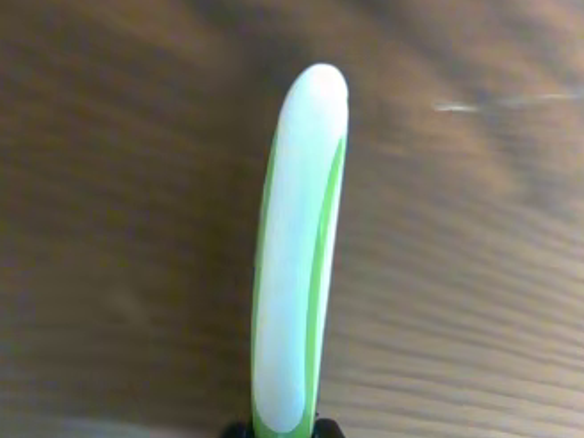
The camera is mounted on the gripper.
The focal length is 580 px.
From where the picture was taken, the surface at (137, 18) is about 7.7 cm away.
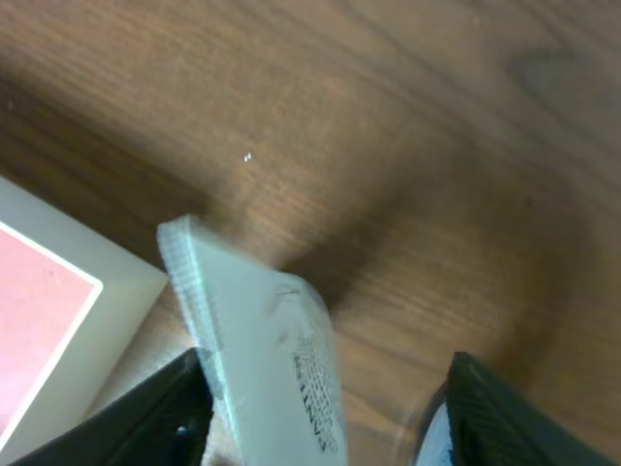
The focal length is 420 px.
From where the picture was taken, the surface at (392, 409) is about 25.7 cm away.
